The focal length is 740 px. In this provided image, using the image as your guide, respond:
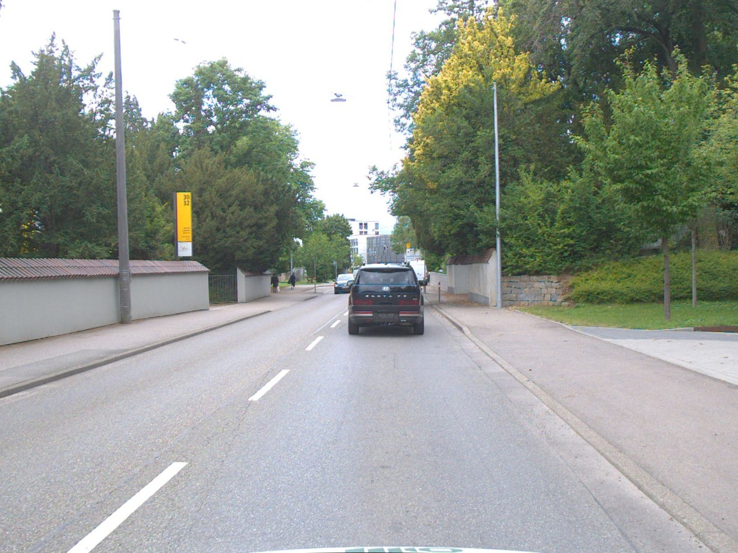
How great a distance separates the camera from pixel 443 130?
1193 inches

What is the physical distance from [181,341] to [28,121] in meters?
10.2

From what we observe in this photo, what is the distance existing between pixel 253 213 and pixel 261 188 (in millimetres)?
2740

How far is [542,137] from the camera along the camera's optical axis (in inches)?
1311

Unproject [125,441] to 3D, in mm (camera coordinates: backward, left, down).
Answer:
(-6956, 2279, 1467)

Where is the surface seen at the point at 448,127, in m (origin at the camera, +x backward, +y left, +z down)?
(-30.56, -3.24, -5.83)

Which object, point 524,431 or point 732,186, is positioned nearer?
point 524,431

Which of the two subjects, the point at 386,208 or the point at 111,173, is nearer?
the point at 111,173

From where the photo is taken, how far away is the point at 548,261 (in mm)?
27722

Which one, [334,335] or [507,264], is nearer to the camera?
[334,335]

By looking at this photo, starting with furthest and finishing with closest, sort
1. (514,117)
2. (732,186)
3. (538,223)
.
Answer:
(514,117), (538,223), (732,186)

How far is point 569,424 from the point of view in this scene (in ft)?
25.5

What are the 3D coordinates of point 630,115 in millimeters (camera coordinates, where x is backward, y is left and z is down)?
(-18111, -6364, -3719)

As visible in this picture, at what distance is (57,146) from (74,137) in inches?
31.5

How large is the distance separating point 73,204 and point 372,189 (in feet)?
49.5

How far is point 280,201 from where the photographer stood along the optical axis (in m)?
46.2

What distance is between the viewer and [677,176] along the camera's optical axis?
18.9m

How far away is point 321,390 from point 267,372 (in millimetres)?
2331

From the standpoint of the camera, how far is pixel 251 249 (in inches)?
1666

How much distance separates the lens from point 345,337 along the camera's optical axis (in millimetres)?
18788

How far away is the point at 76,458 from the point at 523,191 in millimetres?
24022

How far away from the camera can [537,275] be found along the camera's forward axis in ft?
94.1

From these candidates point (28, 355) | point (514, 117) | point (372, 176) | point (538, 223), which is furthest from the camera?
point (372, 176)
